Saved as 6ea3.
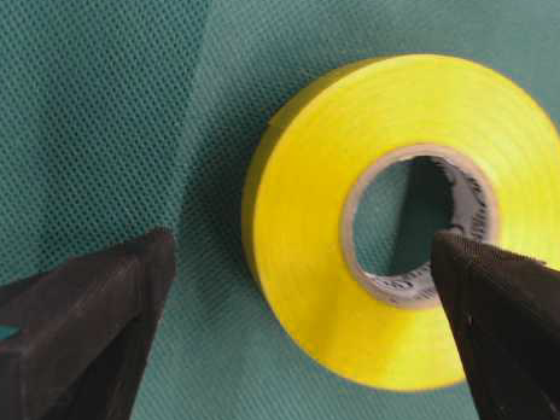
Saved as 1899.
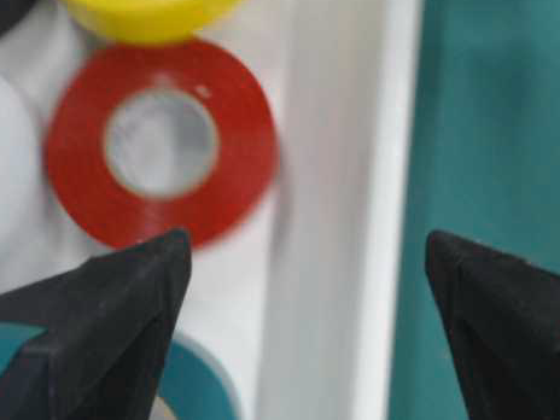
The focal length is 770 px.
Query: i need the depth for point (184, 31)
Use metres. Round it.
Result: About 0.24 m.
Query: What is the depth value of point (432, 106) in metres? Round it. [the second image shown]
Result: I'd estimate 0.26 m.
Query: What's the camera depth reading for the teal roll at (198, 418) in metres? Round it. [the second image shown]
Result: The teal roll at (198, 418) sits about 0.24 m away.
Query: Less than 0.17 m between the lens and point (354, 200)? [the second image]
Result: nope
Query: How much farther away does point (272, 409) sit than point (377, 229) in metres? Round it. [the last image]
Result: About 0.04 m further away.
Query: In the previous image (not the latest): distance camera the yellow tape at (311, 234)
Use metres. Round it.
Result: Maybe 0.16 m.
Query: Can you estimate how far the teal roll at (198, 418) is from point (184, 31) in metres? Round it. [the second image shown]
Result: The distance is about 0.12 m.
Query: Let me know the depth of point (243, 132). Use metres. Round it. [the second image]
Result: The depth is 0.24 m.
